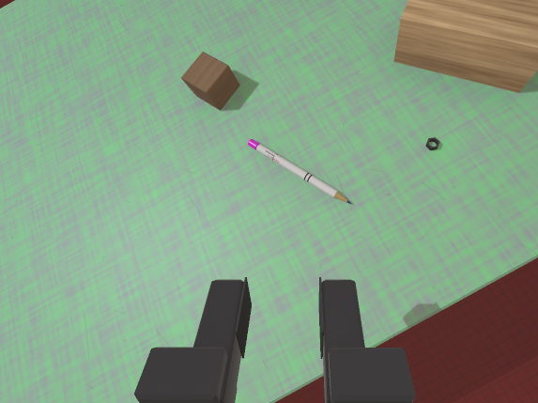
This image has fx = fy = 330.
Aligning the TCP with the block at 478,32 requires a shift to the right.
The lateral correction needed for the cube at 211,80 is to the left.
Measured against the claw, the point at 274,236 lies left.
